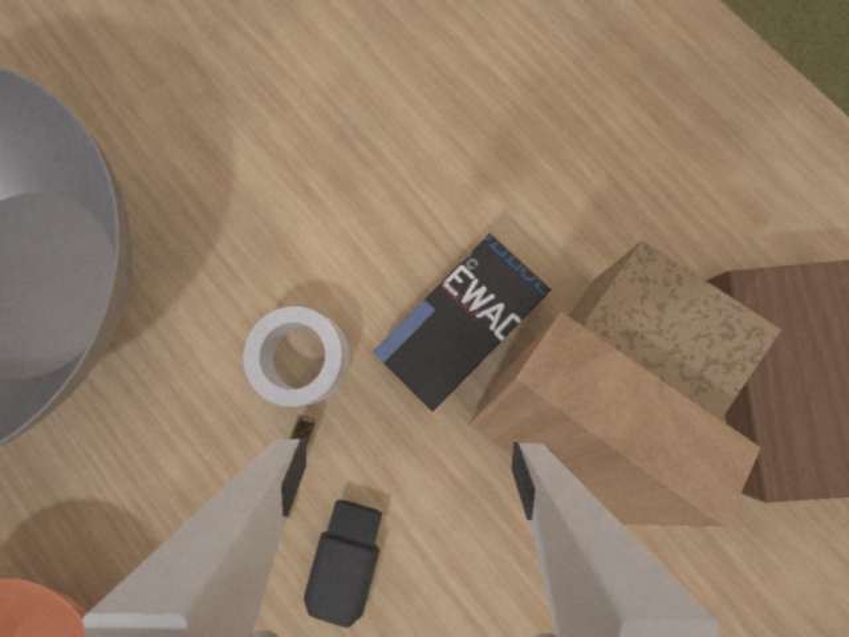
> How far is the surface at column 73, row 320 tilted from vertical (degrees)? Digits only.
90
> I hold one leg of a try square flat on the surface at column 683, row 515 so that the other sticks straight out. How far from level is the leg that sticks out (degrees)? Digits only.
17
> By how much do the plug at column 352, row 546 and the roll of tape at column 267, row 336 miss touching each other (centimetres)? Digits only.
4.8
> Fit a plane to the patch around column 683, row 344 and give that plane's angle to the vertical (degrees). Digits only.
90
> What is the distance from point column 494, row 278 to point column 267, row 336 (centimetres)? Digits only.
11.2
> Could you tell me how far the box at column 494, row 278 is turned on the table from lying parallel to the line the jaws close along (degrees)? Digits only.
47
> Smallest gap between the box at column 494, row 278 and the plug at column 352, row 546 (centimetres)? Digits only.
5.4
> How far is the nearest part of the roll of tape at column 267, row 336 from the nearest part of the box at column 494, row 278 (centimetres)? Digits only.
1.5
